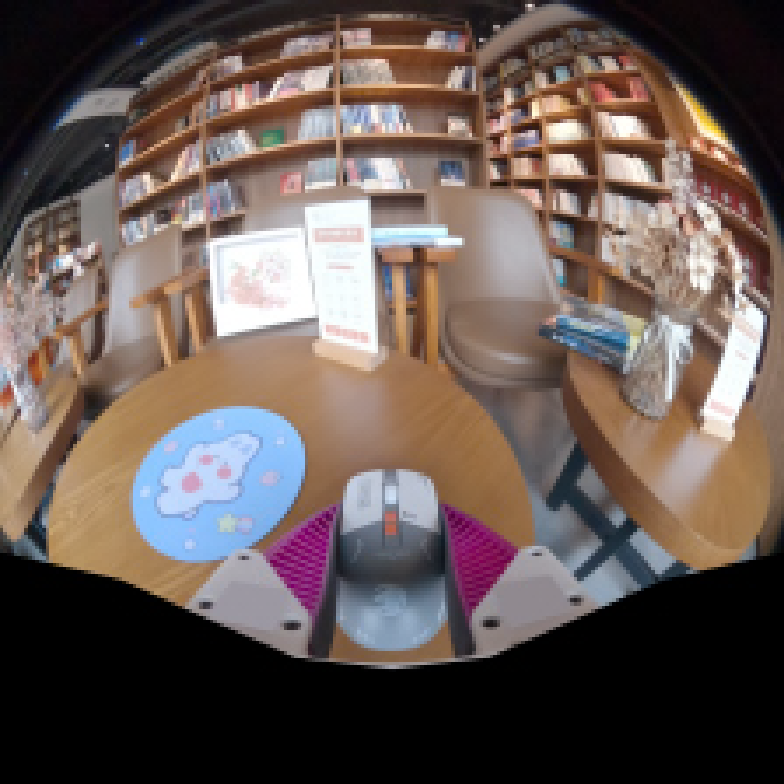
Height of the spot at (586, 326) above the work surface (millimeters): 41
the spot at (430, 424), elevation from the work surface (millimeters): 0
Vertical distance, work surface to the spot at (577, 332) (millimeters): 28
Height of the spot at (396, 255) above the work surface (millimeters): 90
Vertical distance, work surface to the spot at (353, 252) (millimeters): 150
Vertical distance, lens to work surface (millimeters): 208
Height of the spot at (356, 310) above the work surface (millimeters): 75
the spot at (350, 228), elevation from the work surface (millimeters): 180
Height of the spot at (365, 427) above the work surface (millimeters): 0
